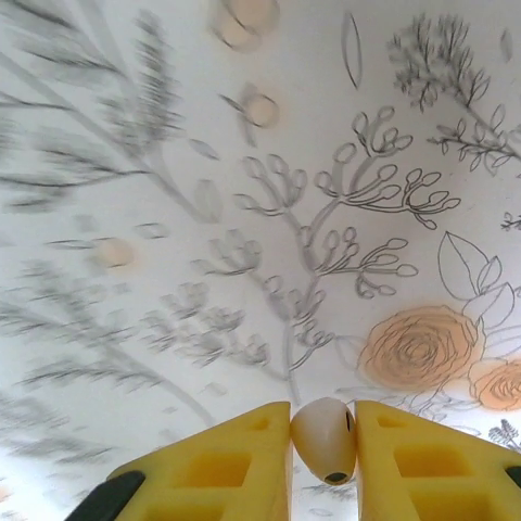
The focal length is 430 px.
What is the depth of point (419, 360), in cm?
14.0
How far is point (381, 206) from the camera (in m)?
0.108
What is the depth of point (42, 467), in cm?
16.1
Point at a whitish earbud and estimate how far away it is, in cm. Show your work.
Location: (322, 428)
Endpoints: (323, 398), (323, 481)
Size in the image = 481 - 398 = 83 px
Physical size: about 1.6 cm
Distance from the camera = focal length * physical size / size in the image = 430 * 1.6 / 83 = 8.3 cm
